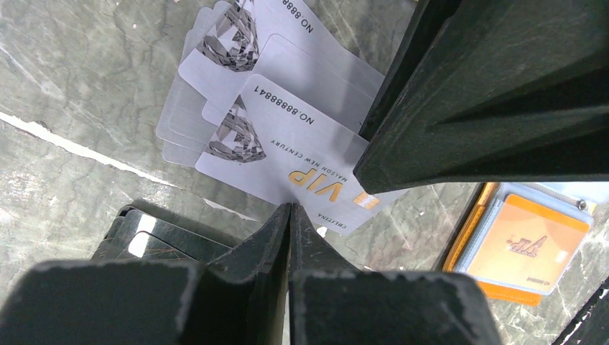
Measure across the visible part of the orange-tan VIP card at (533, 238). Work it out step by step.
True size ≈ 5.5 cm
Edge pixels: (507, 285), (550, 209)
Size in the image = sqrt((550 - 507)^2 + (285 - 209)^2) = 87 px
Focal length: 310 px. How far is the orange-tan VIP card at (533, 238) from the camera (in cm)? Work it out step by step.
Depth = focal length * true size / size in the image = 310 * 5.5 / 87 = 19.6 cm
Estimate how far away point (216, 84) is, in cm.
12.3
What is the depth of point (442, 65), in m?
0.073
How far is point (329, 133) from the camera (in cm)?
13.9
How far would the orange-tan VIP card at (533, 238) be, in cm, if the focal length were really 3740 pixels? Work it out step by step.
Depth = focal length * true size / size in the image = 3740 * 5.5 / 87 = 236.4 cm
